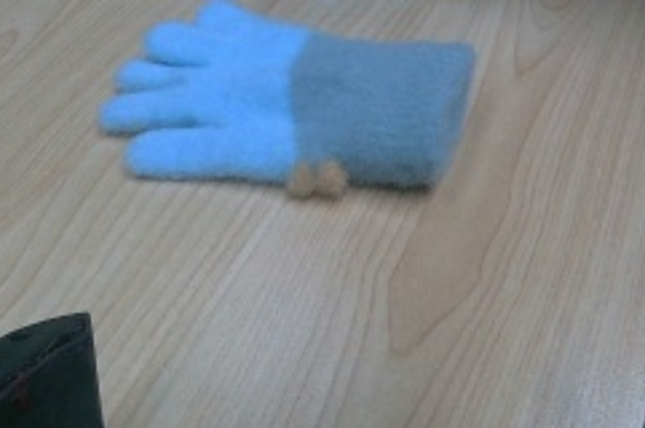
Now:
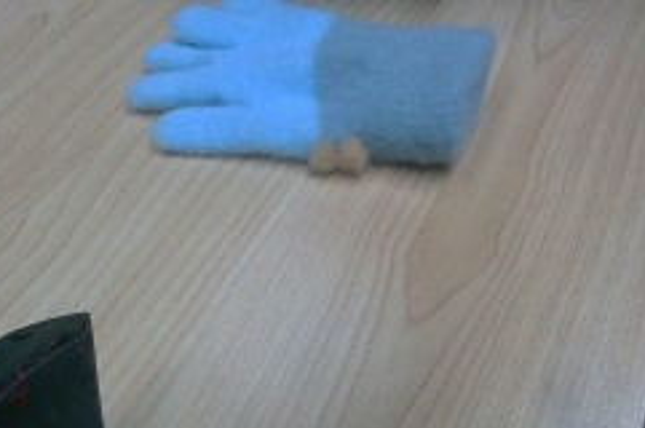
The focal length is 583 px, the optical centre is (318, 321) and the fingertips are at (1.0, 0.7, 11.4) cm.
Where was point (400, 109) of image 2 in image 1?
[378, 129]
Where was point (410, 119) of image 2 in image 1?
[389, 140]
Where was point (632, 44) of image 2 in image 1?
[615, 54]
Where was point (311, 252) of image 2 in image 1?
[290, 281]
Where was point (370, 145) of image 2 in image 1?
[349, 167]
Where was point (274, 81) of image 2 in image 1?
[249, 101]
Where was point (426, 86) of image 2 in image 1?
[405, 105]
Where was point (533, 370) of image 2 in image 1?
[522, 405]
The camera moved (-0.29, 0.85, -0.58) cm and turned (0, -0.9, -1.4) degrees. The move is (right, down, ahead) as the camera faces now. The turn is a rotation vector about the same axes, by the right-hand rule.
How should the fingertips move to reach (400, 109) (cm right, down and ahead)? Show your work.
In image 1: (378, 129)
Lens distortion: small
Without the rotation = (378, 129) rotated by (0, 0.9, 1.4) degrees = (392, 130)
Parallax in y = 130 - 109 = 21 px
Pixels from centre = 130 - 321 = -191 px
Depth = (focal length × move down - pixels from centre × move ahead) / parallax = (583 × 0.85 - (-191) × (-0.58)) / 21 = (495.55 - 110.78) / 21 = 384.77 / 21 = 18.3 cm
Right of the camera = (x - centre x) × depth / focal length = (400 - 318) × 18.3 / 583 = 2.6 cm
Down from the camera = (y - centre y) × depth / focal length = (109 - 321) × 18.3 / 583 = -6.7 cm
From the fingertips = (right, down, depth) - fingertips = (2.6, -6.7, 18.3) - (1.0, 0.7, 11.4) = (1.6, -7.4, 6.9) cm
Between the fingers? no
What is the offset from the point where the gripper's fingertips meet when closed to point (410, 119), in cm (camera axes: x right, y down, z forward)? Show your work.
In image 1: (389, 140)
Lens distortion: small
Without the rotation = (389, 140) rotated by (0, 0.9, 1.4) degrees = (403, 142)
Parallax in y = 142 - 119 = 23 px
Pixels from centre = 142 - 321 = -179 px
Depth = (focal length × move down - pixels from centre × move ahead) / parallax = (583 × 0.85 - (-179) × (-0.58)) / 23 = (495.55 - 103.82) / 23 = 391.73 / 23 = 17.0 cm
Right of the camera = (x - centre x) × depth / focal length = (410 - 318) × 17.0 / 583 = 2.7 cm
Down from the camera = (y - centre y) × depth / focal length = (119 - 321) × 17.0 / 583 = -5.9 cm
From the fingertips = (right, down, depth) - fingertips = (2.7, -5.9, 17.0) - (1.0, 0.7, 11.4) = (1.7, -6.6, 5.6) cm
Between the fingers? no
